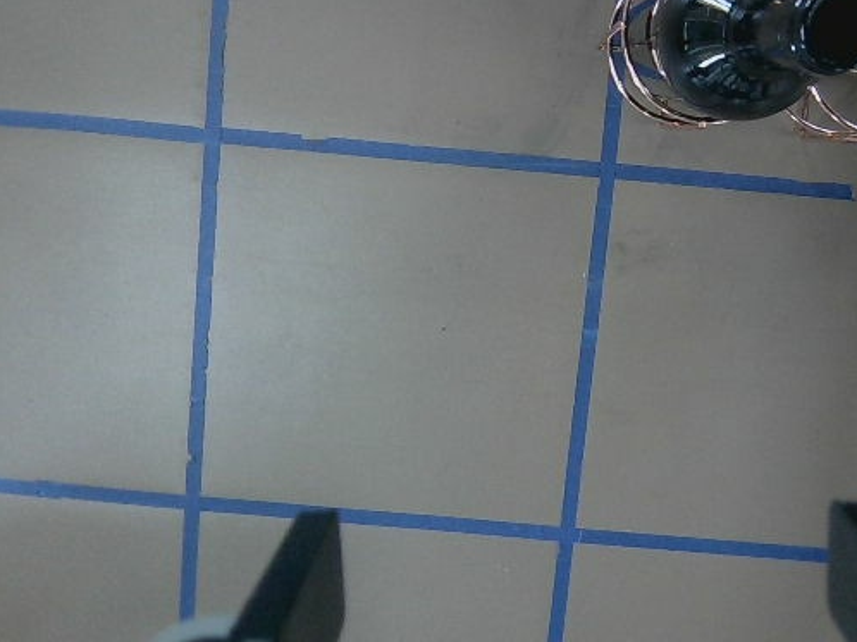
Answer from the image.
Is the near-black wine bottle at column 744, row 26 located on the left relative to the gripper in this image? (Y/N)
N

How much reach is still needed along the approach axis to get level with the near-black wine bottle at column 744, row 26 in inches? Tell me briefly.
5.8 inches in the pointing direction.

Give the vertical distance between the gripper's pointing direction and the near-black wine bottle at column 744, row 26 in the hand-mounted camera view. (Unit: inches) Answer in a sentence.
Nudge it 4.6 inches up.

